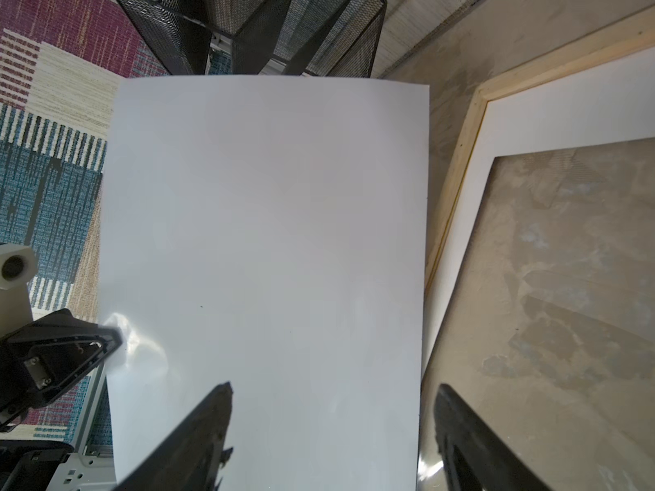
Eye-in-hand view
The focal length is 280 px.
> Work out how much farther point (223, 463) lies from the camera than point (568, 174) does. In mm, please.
59 millimeters
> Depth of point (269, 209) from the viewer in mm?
232 millimeters
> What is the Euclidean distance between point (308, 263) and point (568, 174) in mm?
196 millimeters
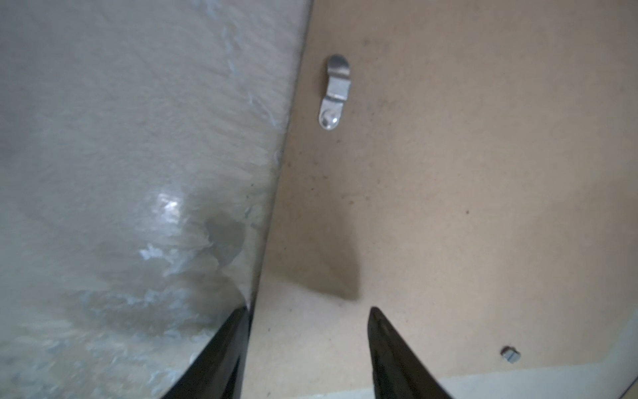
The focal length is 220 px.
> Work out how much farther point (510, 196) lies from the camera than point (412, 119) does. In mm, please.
21 millimeters
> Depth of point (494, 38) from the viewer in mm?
78 millimeters
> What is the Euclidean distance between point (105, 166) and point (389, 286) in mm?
115 millimeters
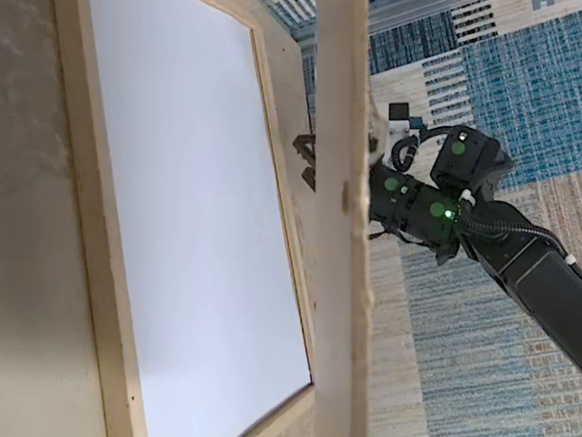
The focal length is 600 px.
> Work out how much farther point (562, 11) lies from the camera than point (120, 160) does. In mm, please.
294 millimeters
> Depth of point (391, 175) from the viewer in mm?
669 millimeters
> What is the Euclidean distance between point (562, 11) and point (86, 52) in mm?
646 millimeters
